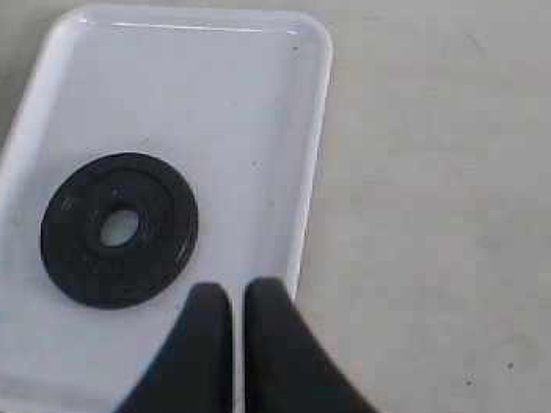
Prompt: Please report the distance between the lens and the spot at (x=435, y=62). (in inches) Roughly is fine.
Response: 18

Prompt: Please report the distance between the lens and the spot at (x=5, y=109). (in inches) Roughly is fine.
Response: 20

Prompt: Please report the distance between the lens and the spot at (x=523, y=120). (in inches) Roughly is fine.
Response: 17

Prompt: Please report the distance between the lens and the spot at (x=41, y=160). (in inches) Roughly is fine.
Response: 19

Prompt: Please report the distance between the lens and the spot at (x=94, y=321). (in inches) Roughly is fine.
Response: 17

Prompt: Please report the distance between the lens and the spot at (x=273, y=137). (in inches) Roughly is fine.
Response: 18

